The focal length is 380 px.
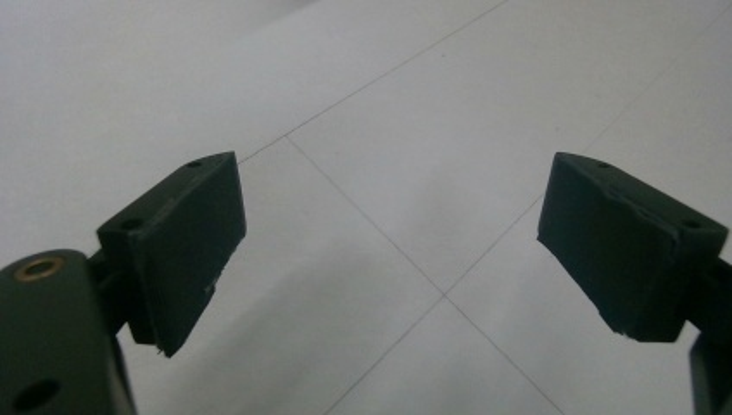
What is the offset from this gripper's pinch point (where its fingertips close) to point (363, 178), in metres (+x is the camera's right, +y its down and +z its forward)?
(-0.006, -0.007, 0.046)

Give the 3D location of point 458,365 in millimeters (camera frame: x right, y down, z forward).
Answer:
(30, 52, 123)

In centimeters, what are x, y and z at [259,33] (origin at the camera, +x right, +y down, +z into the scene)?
(-5.4, -8.9, 19.1)

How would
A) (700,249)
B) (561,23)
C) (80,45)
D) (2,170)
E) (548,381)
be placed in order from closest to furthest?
1. (700,249)
2. (548,381)
3. (2,170)
4. (80,45)
5. (561,23)

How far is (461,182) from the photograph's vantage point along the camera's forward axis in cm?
15.7

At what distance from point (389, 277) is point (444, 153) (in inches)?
2.43

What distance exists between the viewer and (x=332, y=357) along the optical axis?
121 millimetres

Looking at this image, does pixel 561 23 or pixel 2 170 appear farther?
pixel 561 23

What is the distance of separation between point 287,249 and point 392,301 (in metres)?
0.042

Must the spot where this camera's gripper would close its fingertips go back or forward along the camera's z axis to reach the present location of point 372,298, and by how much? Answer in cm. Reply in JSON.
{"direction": "forward", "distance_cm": 2.3}

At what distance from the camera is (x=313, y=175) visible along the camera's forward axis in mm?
153

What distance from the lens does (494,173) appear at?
0.159m

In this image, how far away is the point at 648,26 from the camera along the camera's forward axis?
0.215 meters

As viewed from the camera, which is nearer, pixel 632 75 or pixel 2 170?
pixel 2 170

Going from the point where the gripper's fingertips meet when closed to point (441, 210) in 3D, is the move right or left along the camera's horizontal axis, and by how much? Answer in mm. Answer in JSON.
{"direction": "right", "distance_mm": 25}

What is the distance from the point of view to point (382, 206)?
0.487 ft

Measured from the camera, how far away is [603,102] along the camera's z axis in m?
0.184

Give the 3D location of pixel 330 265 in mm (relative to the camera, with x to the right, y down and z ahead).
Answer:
(-13, 21, 136)

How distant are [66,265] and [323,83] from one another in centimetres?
13.5

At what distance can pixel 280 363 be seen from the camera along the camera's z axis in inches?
4.68

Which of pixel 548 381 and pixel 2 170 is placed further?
pixel 2 170

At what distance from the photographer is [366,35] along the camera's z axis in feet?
0.640

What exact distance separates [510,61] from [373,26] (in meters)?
0.074

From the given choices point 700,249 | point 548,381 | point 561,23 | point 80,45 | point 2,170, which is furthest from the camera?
point 561,23

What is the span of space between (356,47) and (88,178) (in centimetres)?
13.3

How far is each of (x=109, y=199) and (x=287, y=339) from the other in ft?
0.287

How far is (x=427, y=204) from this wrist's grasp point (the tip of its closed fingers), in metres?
0.047
